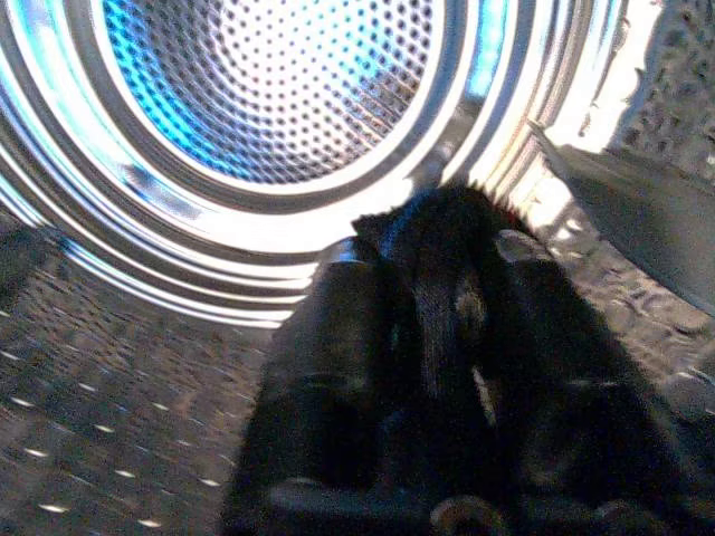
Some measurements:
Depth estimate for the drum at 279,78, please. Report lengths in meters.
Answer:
0.44 m
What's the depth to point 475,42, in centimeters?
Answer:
40 cm
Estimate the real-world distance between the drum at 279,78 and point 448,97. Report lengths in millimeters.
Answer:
163 mm
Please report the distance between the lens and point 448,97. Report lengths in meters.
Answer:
0.42 m
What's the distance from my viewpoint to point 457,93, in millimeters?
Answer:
420 mm
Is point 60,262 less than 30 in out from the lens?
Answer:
yep
